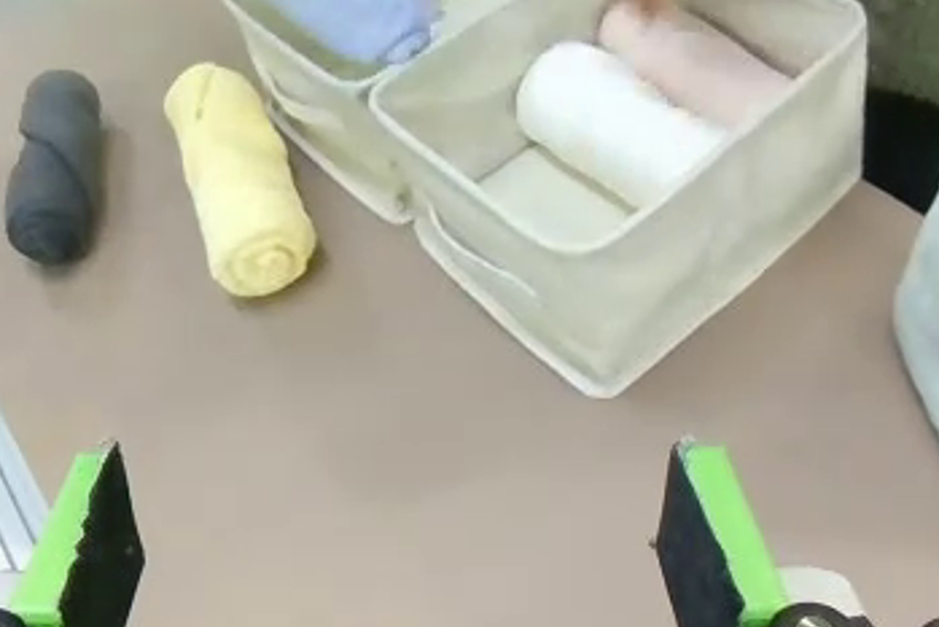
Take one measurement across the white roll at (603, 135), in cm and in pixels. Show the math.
Real size ≈ 7.8 cm
Edges: (579, 170), (641, 82)
Size in the image = √((641 - 579)² + (170 - 82)²) = 108 px
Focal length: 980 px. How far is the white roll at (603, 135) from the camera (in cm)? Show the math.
Depth = focal length × real size / size in the image = 980 × 7.8 / 108 = 70.8 cm
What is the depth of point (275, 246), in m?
0.70
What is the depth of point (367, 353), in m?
0.68
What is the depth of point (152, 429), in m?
0.69
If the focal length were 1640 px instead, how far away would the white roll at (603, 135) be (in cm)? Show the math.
Depth = focal length × real size / size in the image = 1640 × 7.8 / 108 = 118.4 cm
